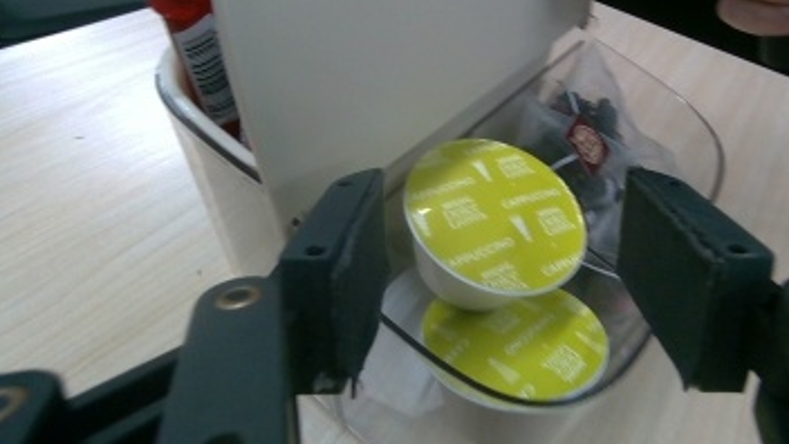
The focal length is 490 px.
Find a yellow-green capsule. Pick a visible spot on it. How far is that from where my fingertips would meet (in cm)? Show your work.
Where the fingertips would meet: at (498, 207), depth: about 11.4 cm
Yellow-green capsule: at (518, 346), depth: about 13.5 cm
Forward = object depth - fingertip depth = 13.5 - 11.4 = 2.1 cm
Right of the fingertips: about 0.7 cm
Down from the fingertips: about 4.0 cm
Straight-line distance = sqrt(forward^2 + right^2 + down^2) = sqrt(2.1^2 + 0.7^2 + 4.0^2) = 4.6 cm
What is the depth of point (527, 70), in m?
0.20
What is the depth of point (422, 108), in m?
0.14
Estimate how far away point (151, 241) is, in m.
0.26
